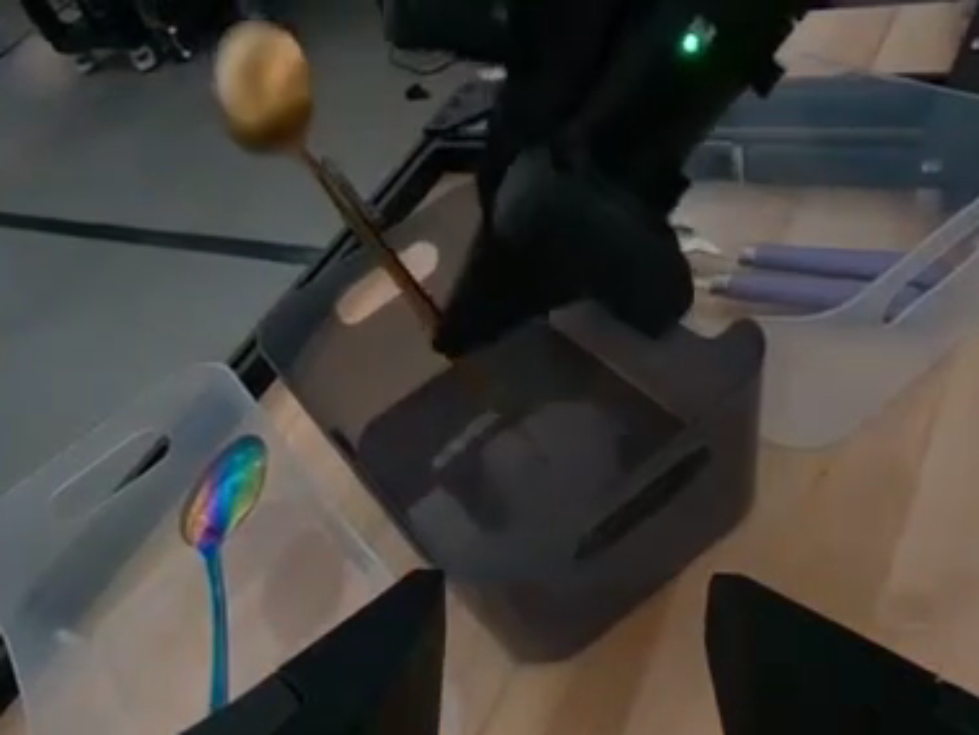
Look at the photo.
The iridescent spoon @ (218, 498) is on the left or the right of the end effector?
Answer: left
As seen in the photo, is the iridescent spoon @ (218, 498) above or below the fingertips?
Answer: above
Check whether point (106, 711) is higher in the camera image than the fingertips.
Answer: no
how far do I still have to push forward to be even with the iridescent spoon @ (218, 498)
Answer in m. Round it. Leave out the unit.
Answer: 0.25
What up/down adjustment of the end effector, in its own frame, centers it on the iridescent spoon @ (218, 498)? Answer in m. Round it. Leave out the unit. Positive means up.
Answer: -0.08
